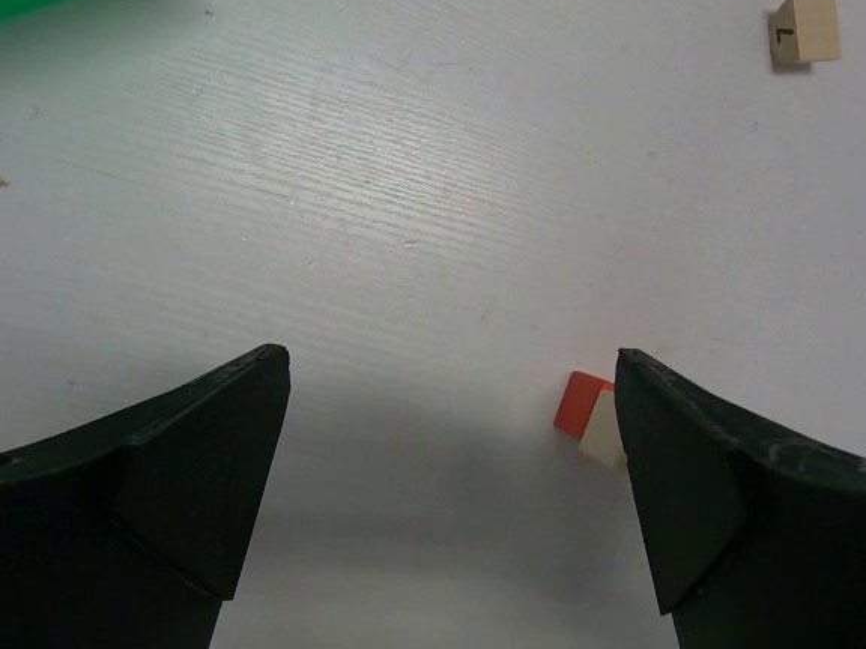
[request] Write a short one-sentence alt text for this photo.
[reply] A dark two-fingered gripper hovers over a pale surface with a few small blocks on it.
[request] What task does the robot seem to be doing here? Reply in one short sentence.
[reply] It seems to be picking up or sorting small blocks on a table.
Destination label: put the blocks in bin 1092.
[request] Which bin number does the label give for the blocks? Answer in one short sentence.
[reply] The label says bin 1092.
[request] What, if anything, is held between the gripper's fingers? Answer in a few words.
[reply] Nothing, the gripper is open.
[request] Is the gripper to the left of the loose beige cube at pixel 805,30 in the image? (yes/no)
[reply] Yes
[request] With 300 mm more along my pointing direction, would I still be short of the loose beige cube at pixel 805,30? (yes/no)
[reply] No
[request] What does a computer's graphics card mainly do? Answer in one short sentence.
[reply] It produces the images that are shown on the screen.
